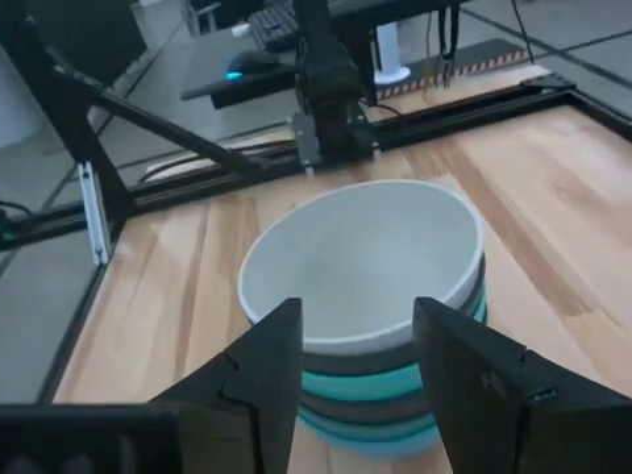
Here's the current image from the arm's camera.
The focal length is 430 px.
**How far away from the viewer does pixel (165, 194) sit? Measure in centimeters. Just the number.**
69.5

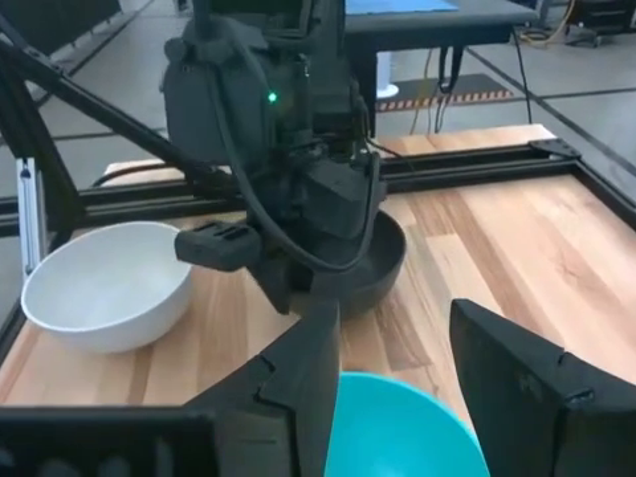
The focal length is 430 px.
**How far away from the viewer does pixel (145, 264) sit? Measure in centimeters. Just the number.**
49.2

